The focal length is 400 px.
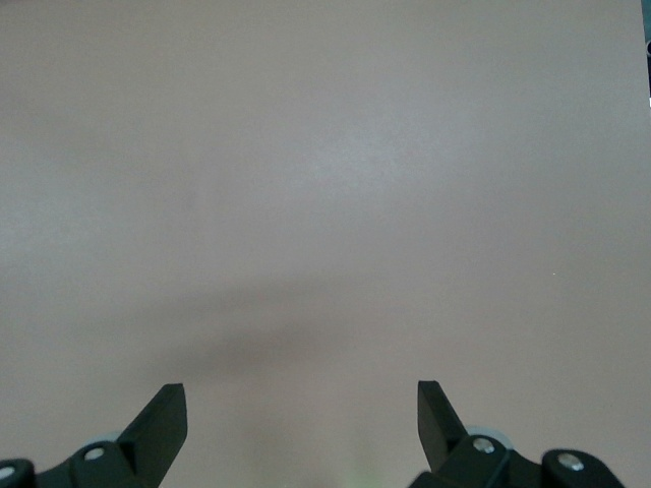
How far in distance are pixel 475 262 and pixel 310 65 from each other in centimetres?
41.7

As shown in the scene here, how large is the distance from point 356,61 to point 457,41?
0.548 ft

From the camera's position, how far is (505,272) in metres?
0.643

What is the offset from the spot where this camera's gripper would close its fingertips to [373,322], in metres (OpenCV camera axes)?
(0.086, 0.067, 0.484)

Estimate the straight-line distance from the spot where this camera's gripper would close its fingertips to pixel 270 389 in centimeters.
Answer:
52.3

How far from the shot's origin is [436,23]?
63.3 centimetres

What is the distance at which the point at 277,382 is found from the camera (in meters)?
0.651

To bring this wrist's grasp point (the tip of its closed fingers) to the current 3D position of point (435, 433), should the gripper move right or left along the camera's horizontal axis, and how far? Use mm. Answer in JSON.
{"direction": "right", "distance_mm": 44}

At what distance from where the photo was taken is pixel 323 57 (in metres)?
0.631

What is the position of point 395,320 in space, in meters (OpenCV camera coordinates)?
(0.110, 0.123, 0.646)

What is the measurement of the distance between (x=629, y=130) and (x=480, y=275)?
34.4 cm

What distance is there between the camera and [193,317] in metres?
0.644

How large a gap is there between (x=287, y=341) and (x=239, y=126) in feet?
1.179

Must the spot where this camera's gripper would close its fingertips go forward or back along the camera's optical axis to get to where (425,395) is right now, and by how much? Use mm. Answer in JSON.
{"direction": "back", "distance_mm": 27}

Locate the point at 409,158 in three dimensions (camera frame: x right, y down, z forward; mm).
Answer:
(132, -142, 637)

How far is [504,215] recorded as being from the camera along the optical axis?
0.642 metres

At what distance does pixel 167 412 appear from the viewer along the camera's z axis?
0.134 m

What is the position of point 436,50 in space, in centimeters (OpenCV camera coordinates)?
(17.6, -31.6, 63.2)

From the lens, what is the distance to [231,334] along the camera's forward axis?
0.646 meters

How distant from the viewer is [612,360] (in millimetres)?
650

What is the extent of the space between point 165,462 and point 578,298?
0.698m

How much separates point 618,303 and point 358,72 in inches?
22.64
